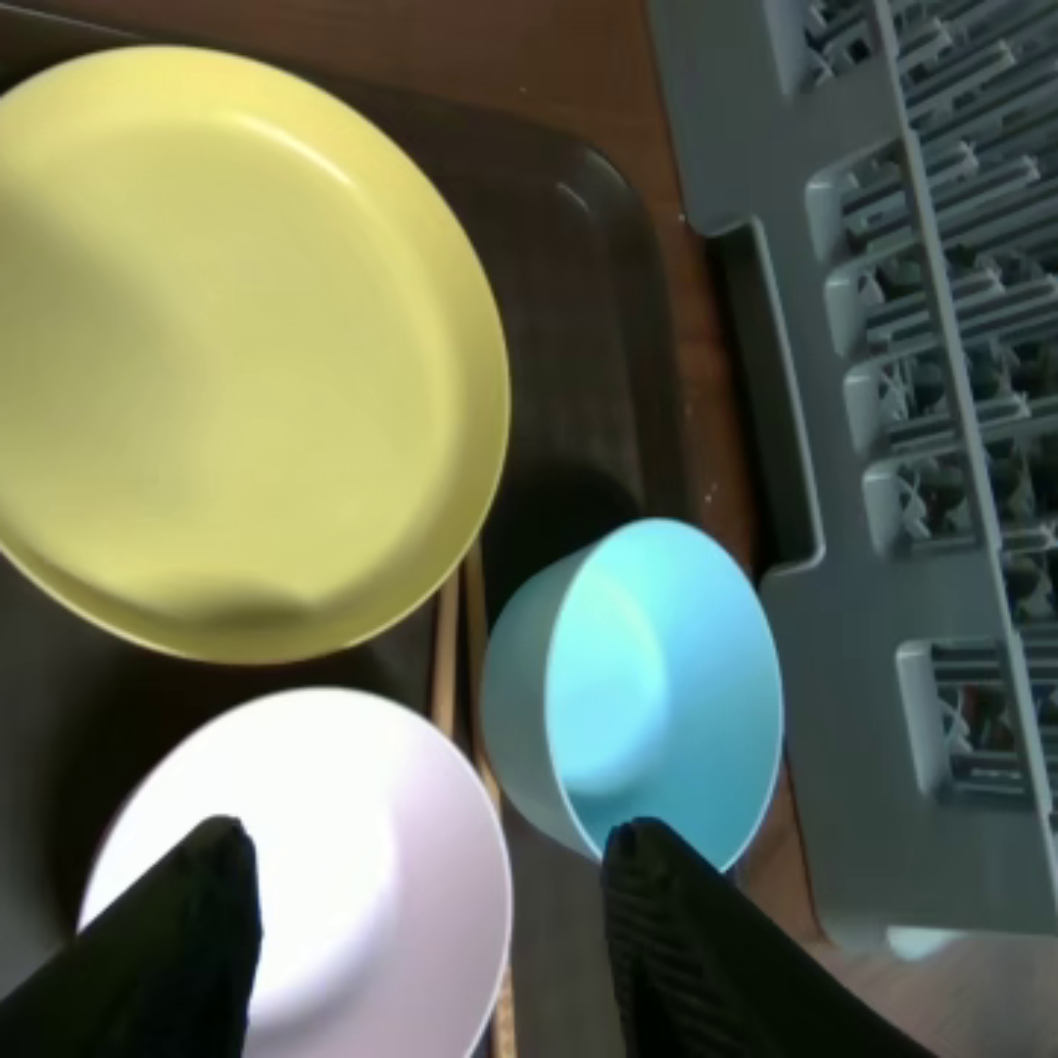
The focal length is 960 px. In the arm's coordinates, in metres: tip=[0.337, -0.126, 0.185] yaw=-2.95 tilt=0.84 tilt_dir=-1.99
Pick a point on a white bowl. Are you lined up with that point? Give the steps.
White bowl: at (351, 792)
Spot straight below the gripper: (34, 776)
Offset right in the picture ≈ 0.094 m
Offset up in the picture ≈ -0.007 m
Picture right, in the arm's axes = (cos(yaw), sin(yaw)) = (cos(-2.95), sin(-2.95)) = (-0.982, -0.190)
Picture up, in the arm's axes = (-sin(yaw), cos(yaw)) = (0.190, -0.982)
Move = offset right * picture right + offset up * picture up = 0.094 * (-0.982, -0.190) + (-0.007) * (0.190, -0.982) = (-0.094, -0.011) m
Goal = tip + move = (0.337, -0.126) + (-0.094, -0.011) = (0.243, -0.137) m
Distance to move = sqrt((-0.094)^2 + (-0.011)^2) = 0.095 m
Lined up (within 0.02 m)? 0.095 >= 0.02, so no
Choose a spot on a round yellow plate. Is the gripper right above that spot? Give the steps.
Round yellow plate: at (207, 342)
Spot straight below the gripper: (34, 776)
Offset right in the picture ≈ 0.038 m
Offset up in the picture ≈ 0.130 m
Picture right, in the arm's axes = (cos(yaw), sin(yaw)) = (cos(-2.95), sin(-2.95)) = (-0.982, -0.190)
Picture up, in the arm's axes = (-sin(yaw), cos(yaw)) = (0.190, -0.982)
Move = offset right * picture right + offset up * picture up = 0.038 * (-0.982, -0.190) + 0.130 * (0.190, -0.982) = (-0.013, -0.135) m
Goal = tip + move = (0.337, -0.126) + (-0.013, -0.135) = (0.324, -0.261) m
Distance to move = sqrt((-0.013)^2 + (-0.135)^2) = 0.136 m
Lined up (within 0.02 m)? 0.136 >= 0.02, so no
